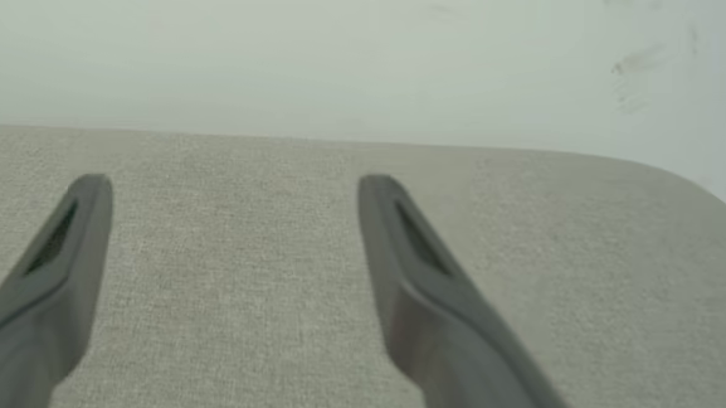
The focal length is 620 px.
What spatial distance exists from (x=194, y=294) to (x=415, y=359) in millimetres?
247

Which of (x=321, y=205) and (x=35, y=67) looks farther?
(x=35, y=67)

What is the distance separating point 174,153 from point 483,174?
0.232 meters

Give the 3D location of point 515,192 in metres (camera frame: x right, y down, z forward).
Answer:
(0.104, -0.010, 0.463)

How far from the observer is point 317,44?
0.636 metres

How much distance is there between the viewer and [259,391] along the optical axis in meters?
0.273

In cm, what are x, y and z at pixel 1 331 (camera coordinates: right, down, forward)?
(-4.4, 1.6, 6.9)

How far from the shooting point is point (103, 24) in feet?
1.952

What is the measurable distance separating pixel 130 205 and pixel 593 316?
0.891 ft

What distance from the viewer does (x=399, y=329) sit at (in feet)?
0.293

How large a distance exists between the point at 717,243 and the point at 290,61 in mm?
398

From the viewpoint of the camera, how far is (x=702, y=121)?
0.730 meters

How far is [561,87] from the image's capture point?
0.691 metres

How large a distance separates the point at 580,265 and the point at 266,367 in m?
0.205

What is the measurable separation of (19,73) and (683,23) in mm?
694

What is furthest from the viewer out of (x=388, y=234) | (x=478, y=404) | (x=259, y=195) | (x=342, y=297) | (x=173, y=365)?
(x=259, y=195)

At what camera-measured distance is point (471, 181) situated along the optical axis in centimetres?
46.8

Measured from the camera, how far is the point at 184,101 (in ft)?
2.133

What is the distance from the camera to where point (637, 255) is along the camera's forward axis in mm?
416

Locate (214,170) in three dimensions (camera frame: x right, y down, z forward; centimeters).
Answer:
(-10.6, -2.4, 42.9)

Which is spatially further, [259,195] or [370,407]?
[259,195]

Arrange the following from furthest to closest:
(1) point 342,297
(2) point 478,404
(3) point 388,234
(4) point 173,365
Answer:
(1) point 342,297
(4) point 173,365
(3) point 388,234
(2) point 478,404
